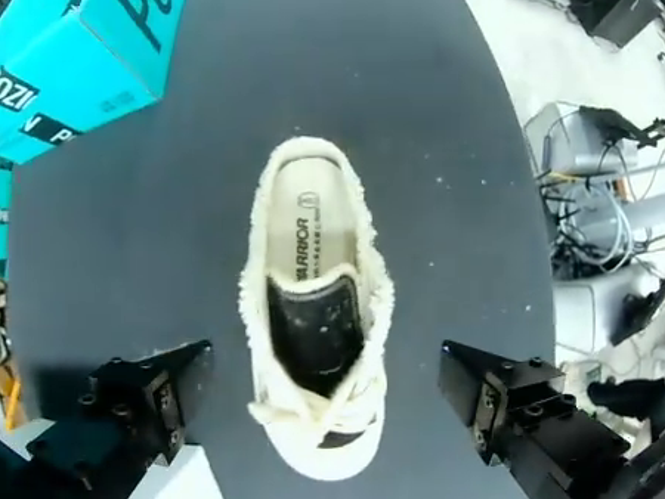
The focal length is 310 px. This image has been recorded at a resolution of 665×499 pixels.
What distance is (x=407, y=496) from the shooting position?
23.1 centimetres

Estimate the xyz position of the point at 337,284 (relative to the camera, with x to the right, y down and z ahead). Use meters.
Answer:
(0.003, 0.019, 0.172)

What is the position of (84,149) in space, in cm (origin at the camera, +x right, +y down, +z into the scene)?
(-29.2, -11.6, 26.9)

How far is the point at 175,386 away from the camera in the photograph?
7.6 centimetres

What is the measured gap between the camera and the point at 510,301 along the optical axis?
0.810 feet

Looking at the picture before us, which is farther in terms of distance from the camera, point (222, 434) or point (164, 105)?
point (164, 105)

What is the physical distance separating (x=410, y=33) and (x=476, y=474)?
1.536 ft

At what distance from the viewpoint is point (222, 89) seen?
269 millimetres

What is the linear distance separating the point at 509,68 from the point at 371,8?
117.4 centimetres

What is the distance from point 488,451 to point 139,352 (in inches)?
11.65

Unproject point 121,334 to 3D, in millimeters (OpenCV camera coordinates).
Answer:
(-208, 86, 250)

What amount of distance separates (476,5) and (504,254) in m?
1.58

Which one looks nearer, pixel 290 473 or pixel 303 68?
pixel 290 473

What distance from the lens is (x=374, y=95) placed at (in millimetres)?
264

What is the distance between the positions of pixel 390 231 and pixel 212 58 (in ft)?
0.86

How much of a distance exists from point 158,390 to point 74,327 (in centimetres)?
30.6

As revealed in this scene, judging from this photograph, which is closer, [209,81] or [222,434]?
[222,434]

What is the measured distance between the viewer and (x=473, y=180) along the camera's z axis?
25.6cm

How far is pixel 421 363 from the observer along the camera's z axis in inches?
9.61

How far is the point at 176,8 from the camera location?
269 mm

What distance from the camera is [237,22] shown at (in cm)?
27.6
